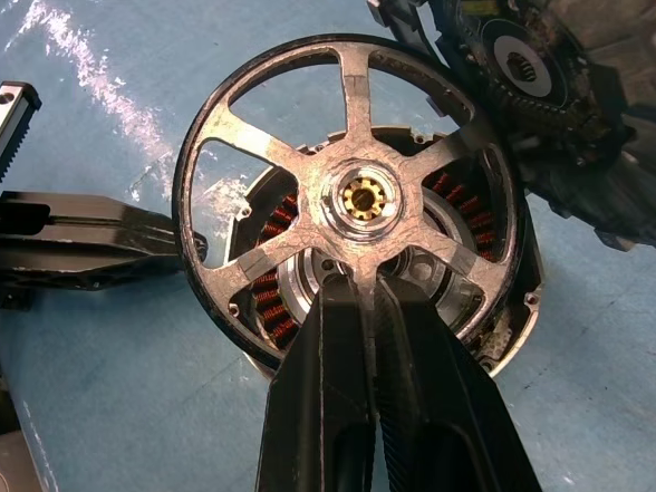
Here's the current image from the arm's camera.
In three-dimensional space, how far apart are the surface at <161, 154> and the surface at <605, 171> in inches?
7.4
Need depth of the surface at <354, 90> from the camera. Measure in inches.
3.8
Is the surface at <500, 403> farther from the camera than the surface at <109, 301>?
No.
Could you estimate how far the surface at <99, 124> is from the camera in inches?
9.1
